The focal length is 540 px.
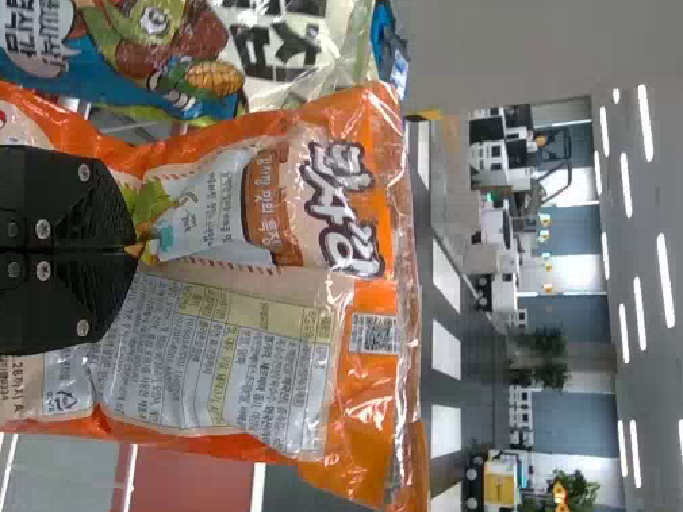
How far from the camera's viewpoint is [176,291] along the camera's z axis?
6.57 inches

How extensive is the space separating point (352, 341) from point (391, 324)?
14mm

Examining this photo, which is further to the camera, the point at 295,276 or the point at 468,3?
the point at 468,3

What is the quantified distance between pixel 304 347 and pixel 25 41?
192 millimetres

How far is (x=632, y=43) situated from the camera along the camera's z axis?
1.81m

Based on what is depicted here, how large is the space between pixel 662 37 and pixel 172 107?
1997mm

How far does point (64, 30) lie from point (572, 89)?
215.8 centimetres

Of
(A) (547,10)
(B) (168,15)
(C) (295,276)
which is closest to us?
(C) (295,276)

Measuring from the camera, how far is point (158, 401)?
6.41 inches

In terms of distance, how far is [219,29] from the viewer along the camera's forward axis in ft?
0.81

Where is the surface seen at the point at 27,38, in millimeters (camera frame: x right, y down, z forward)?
(-141, -98, 229)

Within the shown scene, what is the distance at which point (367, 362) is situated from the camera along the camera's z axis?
16.8cm

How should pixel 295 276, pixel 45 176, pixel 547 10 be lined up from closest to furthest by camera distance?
1. pixel 45 176
2. pixel 295 276
3. pixel 547 10

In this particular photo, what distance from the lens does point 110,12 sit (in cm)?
23.9

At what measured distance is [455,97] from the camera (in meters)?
2.19

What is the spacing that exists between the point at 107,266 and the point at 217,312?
0.116 ft

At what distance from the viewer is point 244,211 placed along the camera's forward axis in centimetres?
16.2

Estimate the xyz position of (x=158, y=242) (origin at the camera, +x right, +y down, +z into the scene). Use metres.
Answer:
(-0.058, -0.004, 0.167)

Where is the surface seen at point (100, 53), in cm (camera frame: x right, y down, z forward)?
(-11.2, -9.4, 23.9)

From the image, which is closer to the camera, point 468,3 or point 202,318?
point 202,318

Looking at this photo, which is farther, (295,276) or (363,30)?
(363,30)

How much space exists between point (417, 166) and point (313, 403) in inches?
206.97

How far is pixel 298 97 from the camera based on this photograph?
25.4cm
